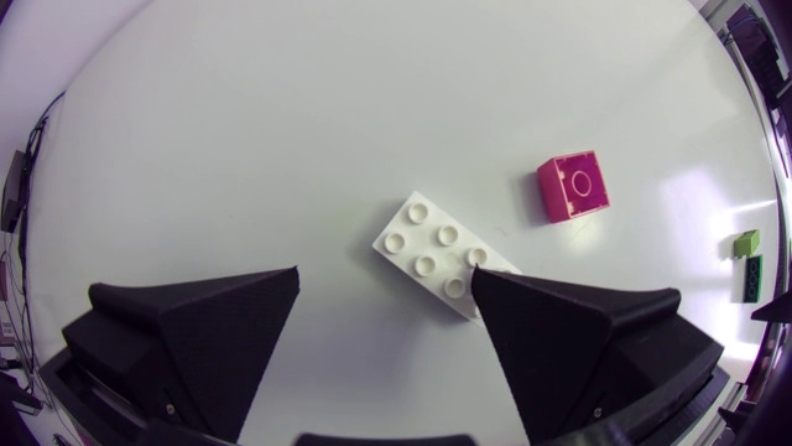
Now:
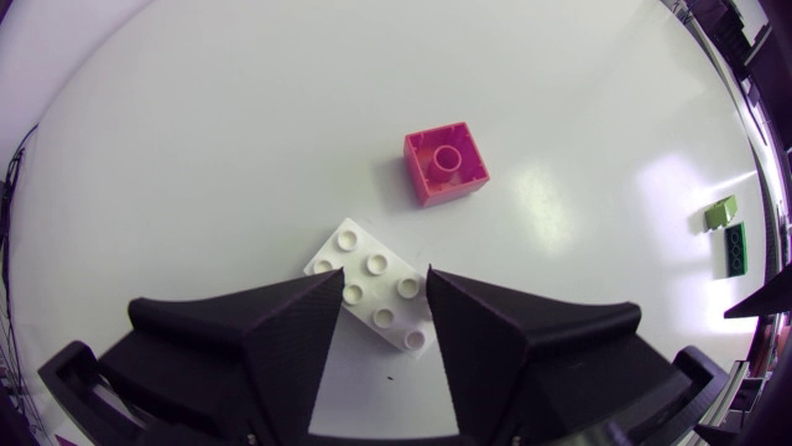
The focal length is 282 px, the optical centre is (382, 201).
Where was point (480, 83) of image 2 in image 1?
[589, 108]
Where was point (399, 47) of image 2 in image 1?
[520, 59]
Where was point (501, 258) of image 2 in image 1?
[600, 271]
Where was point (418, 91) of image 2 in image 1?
[543, 108]
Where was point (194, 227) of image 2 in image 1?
[307, 226]
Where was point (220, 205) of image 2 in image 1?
[343, 204]
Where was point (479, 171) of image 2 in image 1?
[603, 198]
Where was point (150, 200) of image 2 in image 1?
[238, 189]
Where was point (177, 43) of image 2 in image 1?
[257, 12]
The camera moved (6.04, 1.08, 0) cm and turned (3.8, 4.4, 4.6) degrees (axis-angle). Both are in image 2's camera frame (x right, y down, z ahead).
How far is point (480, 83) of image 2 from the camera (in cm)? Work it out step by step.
Match in image 1: (589, 108)
Lens distortion: too large to triangulate
Depth ≈ 15.7 cm
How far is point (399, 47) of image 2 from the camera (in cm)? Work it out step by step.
Match in image 1: (520, 59)
Lens distortion: too large to triangulate
Depth ≈ 16.3 cm
